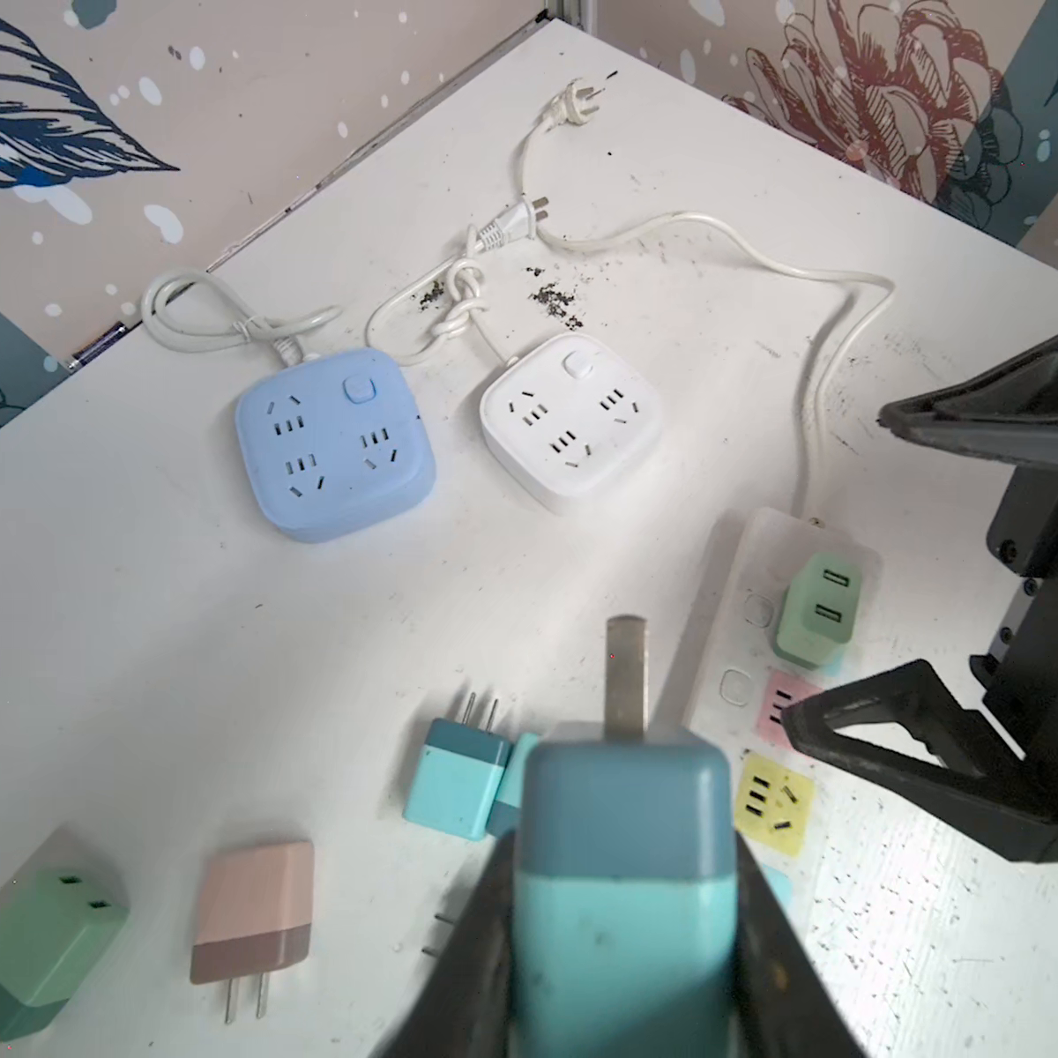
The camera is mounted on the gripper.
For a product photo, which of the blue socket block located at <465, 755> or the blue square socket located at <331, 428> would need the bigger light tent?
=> The blue square socket
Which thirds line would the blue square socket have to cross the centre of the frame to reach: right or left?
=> Right
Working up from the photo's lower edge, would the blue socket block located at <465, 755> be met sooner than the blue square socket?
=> Yes
